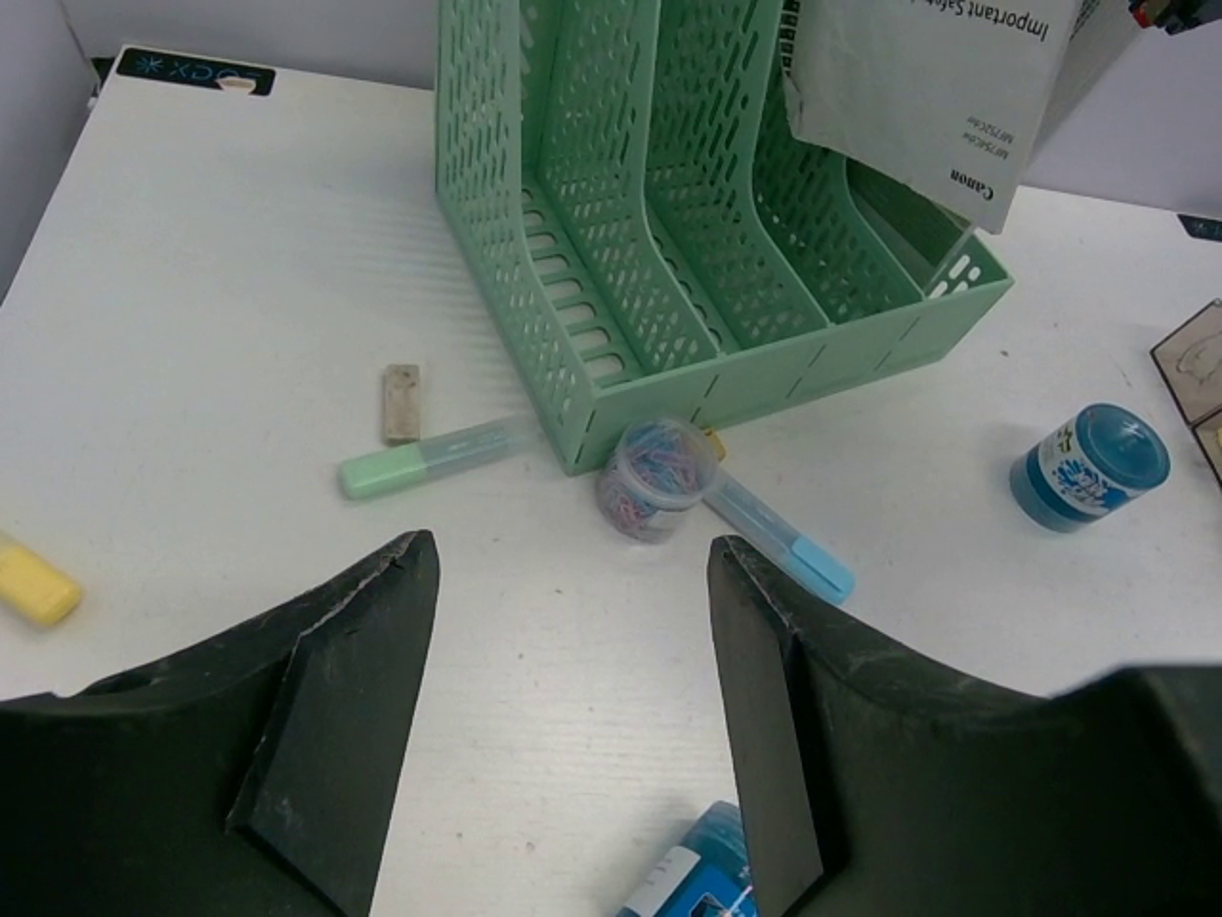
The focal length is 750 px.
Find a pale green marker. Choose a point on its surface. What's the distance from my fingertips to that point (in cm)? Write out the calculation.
Where the fingertips would meet: at (569, 550), depth: about 14.9 cm
Pale green marker: at (384, 472), depth: about 42.8 cm
Forward = object depth - fingertip depth = 42.8 - 14.9 = 27.9 cm
Right of the fingertips: about -11.6 cm
Down from the fingertips: about -1.3 cm
Total distance = sqrt(forward^2 + right^2 + down^2) = sqrt(27.9^2 + (-11.6)^2 + (-1.3)^2) = 30.2 cm
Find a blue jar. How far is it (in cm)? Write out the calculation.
Location: (1104, 459)
Edge pixels: (1061, 429), (1114, 508)
Size in pixels = sqrt((1114 - 1061)^2 + (508 - 429)^2) = 95 px
Physical size: about 6.1 cm
Depth = focal length * physical size / size in pixels = 750 * 6.1 / 95 = 48.2 cm
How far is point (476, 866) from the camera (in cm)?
35.5
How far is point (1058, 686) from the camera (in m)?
0.463
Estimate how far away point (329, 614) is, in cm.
9.8
